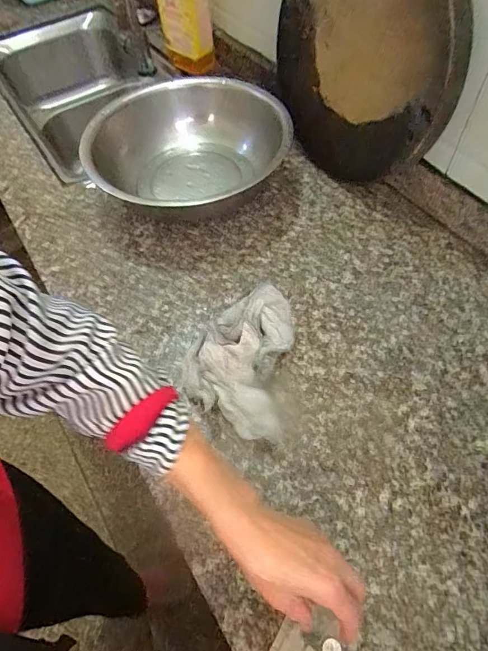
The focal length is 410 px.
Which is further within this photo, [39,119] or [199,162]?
[39,119]

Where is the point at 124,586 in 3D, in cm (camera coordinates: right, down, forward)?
(-28.5, 62.1, 98.0)

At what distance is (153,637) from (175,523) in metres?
0.824

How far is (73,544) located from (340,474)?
32.37 inches

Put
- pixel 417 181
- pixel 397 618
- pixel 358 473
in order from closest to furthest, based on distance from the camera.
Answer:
1. pixel 397 618
2. pixel 358 473
3. pixel 417 181

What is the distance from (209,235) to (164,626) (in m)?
0.999

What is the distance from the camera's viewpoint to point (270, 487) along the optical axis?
482 mm

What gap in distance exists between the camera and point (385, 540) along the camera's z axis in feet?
1.464

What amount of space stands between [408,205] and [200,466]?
589 mm

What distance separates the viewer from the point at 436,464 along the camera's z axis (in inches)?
19.13

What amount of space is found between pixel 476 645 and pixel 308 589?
20.1cm

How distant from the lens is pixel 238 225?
716 mm

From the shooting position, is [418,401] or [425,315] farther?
[425,315]

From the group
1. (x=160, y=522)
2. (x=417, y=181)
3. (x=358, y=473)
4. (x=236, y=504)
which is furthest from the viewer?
(x=160, y=522)

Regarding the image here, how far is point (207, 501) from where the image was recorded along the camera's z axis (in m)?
0.344

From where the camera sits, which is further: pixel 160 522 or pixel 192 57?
pixel 160 522

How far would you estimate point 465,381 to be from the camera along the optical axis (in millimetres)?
542

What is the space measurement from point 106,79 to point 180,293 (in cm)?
112.6

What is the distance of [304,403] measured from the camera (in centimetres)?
53.5

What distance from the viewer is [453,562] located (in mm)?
433

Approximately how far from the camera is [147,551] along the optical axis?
1.143 metres

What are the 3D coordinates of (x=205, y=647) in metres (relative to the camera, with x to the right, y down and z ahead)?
(-0.097, 0.802, 1.025)

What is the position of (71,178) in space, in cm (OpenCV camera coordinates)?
(-35.2, -29.9, 83.8)
